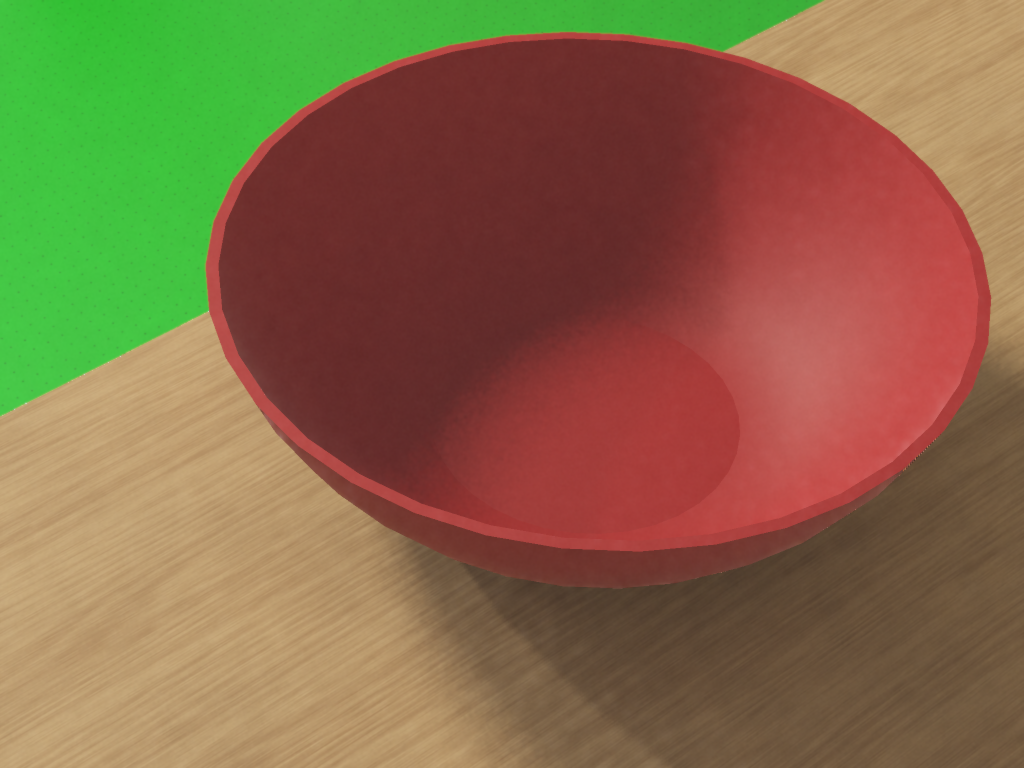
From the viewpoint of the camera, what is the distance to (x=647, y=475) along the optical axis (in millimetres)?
552

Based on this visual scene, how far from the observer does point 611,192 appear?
60.3cm

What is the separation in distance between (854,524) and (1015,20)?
0.753 feet

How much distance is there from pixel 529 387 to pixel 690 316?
50 mm

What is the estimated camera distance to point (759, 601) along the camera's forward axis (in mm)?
530

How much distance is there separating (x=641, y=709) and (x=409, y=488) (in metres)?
0.08

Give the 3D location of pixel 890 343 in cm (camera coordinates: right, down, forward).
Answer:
(9.3, -1.0, 55.3)

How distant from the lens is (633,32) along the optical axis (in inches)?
78.16

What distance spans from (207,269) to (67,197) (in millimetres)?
1310

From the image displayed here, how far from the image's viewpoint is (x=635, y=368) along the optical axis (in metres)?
0.58

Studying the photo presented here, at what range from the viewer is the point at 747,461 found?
556 mm

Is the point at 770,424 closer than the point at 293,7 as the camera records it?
Yes

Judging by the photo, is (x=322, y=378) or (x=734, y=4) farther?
(x=734, y=4)

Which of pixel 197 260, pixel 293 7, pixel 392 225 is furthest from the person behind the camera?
pixel 293 7

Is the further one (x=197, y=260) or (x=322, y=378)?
(x=197, y=260)

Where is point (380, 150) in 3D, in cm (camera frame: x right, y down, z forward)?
(-3.4, -6.1, 58.3)

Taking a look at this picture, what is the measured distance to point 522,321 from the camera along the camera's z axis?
0.59 metres

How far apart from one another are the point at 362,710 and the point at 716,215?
0.17 metres

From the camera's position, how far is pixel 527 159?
1.969ft

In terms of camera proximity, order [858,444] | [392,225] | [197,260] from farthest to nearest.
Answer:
1. [197,260]
2. [392,225]
3. [858,444]

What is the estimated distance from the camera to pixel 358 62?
1.94 meters

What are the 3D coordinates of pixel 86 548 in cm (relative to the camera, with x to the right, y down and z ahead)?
(-10.1, 3.9, 53.4)

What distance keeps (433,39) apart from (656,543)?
154.2cm
